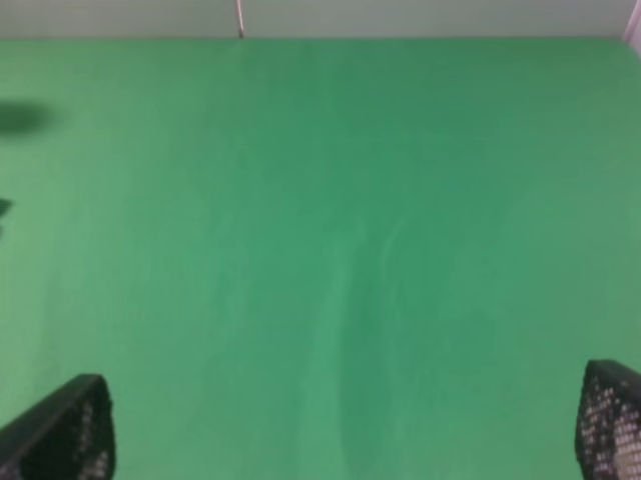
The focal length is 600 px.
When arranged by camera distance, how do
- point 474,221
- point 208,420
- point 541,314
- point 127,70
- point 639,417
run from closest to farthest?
1. point 639,417
2. point 208,420
3. point 541,314
4. point 474,221
5. point 127,70

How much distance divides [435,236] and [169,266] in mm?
203

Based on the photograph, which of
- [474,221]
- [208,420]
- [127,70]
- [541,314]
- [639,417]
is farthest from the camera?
[127,70]

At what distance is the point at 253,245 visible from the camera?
0.459m

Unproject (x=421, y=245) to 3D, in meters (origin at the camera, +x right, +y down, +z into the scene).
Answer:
(0.079, 0.001, 0.463)

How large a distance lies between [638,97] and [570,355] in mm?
326

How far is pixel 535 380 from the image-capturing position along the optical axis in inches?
15.29

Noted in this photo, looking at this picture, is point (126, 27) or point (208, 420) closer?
point (208, 420)

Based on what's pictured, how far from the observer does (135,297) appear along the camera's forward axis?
0.426 metres

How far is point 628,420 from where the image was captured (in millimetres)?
92

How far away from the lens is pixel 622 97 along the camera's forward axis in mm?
596

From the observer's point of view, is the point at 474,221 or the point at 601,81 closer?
the point at 474,221

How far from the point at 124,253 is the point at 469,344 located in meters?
0.256

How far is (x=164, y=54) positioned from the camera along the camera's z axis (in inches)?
24.87

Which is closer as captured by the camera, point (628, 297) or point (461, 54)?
point (628, 297)

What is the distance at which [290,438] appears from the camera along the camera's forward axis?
0.360m

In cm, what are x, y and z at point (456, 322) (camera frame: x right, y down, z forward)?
(9.5, 5.4, 41.7)

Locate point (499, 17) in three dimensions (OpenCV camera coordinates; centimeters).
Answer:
(19.3, -24.2, 65.2)

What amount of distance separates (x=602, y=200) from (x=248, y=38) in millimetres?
393

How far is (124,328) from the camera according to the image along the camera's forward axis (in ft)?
1.340

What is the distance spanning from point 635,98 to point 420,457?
0.437 metres

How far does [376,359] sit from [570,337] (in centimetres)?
13.3

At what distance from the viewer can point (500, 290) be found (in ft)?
1.430
